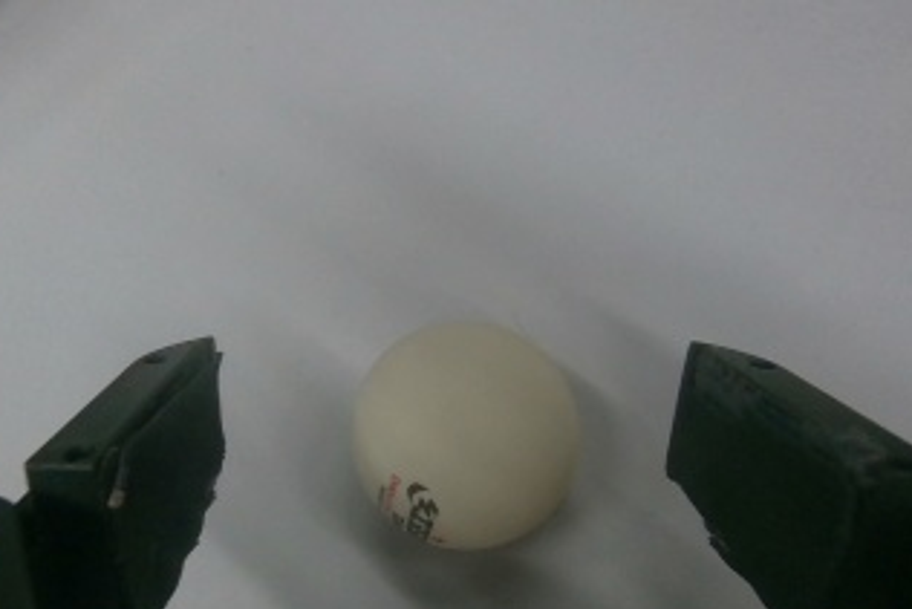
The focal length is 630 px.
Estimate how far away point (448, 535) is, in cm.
10.2
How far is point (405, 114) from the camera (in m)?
0.172
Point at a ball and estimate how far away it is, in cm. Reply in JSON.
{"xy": [466, 434], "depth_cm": 9.7}
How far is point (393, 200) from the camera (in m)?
0.161
